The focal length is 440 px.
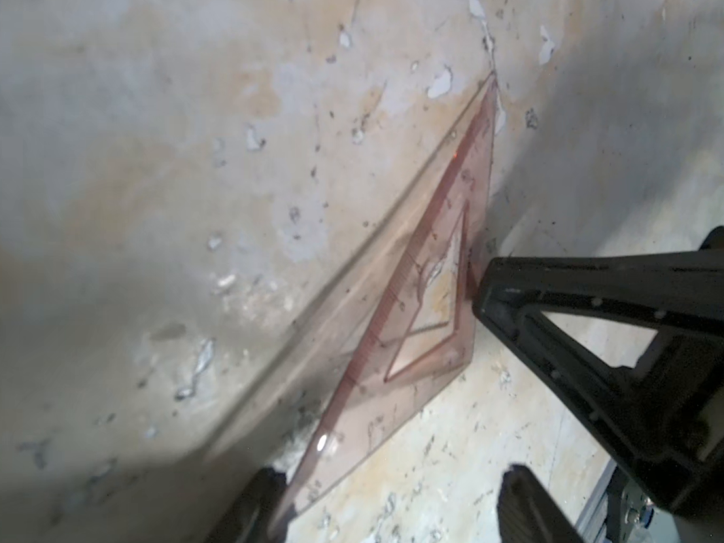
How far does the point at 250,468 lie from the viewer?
99 millimetres

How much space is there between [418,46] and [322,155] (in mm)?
39

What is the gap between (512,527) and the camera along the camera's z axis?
91 mm

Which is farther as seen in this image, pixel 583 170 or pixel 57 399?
pixel 583 170

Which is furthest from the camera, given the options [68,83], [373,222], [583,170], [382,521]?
[583,170]

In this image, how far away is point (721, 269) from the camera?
0.11m

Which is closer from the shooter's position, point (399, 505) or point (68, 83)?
point (68, 83)

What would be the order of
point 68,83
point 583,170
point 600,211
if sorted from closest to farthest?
point 68,83
point 583,170
point 600,211

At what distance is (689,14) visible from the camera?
0.825 feet

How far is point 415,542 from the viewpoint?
0.493 feet

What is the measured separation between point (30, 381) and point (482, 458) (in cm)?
15.0

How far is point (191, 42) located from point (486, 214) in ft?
0.32

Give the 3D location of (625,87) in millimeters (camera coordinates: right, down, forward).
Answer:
(132, -87, 203)

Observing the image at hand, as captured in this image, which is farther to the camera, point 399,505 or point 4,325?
point 399,505

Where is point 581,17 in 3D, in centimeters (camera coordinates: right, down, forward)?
(8.6, -9.3, 15.8)

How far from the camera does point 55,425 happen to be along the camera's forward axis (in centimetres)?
7.3

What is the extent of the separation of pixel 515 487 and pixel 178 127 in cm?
9.0

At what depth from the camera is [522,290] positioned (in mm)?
128

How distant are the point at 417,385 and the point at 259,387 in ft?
0.18

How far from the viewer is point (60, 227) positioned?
0.07m

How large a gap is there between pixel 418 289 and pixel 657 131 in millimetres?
227

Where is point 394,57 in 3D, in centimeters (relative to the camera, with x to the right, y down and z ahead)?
(0.8, -4.8, 10.1)

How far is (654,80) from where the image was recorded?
0.23 metres
